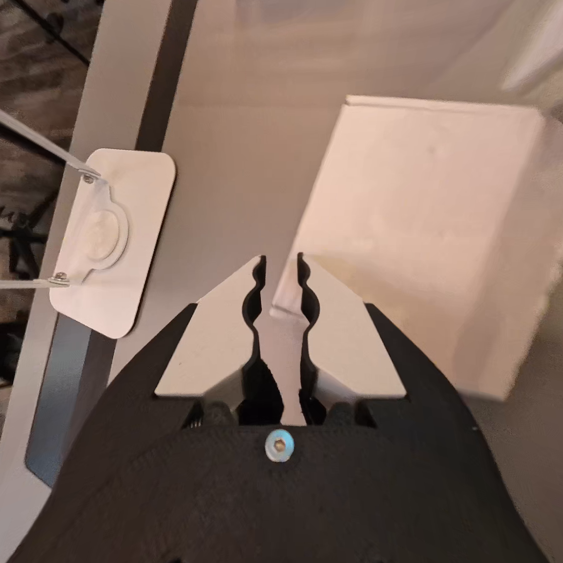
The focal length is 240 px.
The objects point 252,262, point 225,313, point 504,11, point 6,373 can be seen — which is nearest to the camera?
point 225,313

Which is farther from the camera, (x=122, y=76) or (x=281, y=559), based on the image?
(x=122, y=76)

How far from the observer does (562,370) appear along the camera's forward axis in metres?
0.149

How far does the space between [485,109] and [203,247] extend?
0.778 ft

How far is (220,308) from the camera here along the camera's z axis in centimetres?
9.2

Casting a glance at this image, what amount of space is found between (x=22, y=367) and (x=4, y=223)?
245.6 centimetres

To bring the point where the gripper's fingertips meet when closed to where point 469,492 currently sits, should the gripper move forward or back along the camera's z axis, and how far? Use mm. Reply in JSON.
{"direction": "back", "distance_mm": 106}

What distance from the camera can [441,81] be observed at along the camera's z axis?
189 millimetres

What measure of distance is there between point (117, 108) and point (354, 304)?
421 millimetres

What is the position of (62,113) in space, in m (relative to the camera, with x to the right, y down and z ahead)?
(-1.593, -1.222, 1.719)

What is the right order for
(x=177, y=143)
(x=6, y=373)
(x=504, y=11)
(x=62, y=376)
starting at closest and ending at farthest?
(x=504, y=11), (x=177, y=143), (x=62, y=376), (x=6, y=373)

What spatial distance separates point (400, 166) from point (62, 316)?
16.67 inches

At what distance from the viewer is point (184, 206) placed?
266 mm

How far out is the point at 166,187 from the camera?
10.76 inches

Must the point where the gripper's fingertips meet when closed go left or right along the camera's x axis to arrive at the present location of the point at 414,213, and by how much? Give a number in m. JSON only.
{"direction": "right", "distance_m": 0.076}

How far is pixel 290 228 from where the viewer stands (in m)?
0.220

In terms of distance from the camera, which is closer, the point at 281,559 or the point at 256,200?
the point at 281,559

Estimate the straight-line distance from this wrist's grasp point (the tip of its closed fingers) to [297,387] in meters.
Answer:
0.120

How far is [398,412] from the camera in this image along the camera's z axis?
0.059 m

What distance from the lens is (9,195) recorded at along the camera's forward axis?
1.851 meters

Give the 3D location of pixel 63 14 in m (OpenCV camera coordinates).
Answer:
(-1.730, -2.118, 1.872)

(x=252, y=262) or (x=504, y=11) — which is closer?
(x=252, y=262)

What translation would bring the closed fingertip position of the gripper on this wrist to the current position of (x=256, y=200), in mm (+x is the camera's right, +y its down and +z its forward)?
(-25, -66, 84)

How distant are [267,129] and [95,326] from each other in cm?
30.3

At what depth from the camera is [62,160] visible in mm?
1426

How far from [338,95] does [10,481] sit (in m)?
0.621

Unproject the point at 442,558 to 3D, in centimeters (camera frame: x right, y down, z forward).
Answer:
(2.5, 4.3, 3.6)
